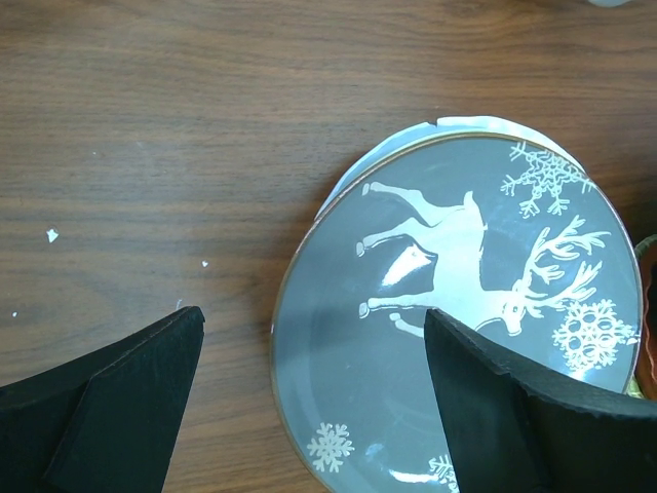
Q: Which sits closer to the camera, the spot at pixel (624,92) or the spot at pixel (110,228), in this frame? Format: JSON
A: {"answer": "spot at pixel (110,228)"}
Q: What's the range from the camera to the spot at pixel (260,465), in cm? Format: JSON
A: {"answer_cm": 27.1}
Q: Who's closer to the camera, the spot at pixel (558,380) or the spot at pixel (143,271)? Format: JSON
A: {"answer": "spot at pixel (558,380)"}
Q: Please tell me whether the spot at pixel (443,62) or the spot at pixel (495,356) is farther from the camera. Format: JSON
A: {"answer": "spot at pixel (443,62)"}
